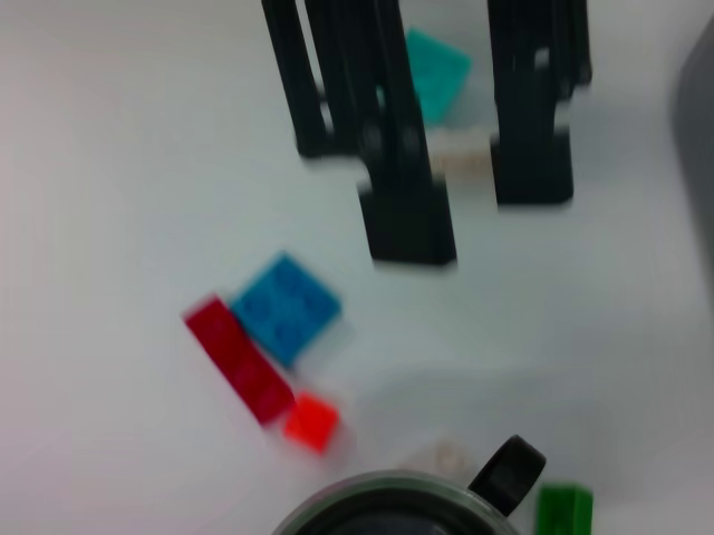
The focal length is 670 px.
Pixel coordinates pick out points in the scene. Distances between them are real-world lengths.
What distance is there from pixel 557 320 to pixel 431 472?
3.12 inches

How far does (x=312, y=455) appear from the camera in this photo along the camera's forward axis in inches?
9.53

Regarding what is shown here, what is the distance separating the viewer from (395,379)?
10.01 inches

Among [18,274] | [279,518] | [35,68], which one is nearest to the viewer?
[279,518]

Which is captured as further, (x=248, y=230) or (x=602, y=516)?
(x=248, y=230)

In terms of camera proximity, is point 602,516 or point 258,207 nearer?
point 602,516

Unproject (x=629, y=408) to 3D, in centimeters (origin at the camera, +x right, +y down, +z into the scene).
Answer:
(9.9, 5.1, 25.4)

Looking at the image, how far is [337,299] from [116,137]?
12.2 centimetres

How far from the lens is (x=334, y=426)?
0.24m

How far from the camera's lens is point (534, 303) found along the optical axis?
0.27m

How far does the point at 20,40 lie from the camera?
306 mm

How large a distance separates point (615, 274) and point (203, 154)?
17.8cm

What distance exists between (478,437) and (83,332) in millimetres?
152

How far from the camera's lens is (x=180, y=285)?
26.5 cm

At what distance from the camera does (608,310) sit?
10.61 inches

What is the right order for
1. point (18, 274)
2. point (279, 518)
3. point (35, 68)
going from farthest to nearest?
1. point (35, 68)
2. point (18, 274)
3. point (279, 518)

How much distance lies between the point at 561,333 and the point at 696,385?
5.3 centimetres

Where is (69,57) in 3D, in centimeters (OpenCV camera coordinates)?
(-13.1, -9.5, 30.4)

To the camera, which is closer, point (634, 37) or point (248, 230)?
point (248, 230)

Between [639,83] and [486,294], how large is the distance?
0.13 meters

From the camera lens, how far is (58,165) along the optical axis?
0.28 m

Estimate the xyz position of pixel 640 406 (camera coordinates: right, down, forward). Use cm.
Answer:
(10.4, 5.1, 25.5)

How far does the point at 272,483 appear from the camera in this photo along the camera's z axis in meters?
0.24
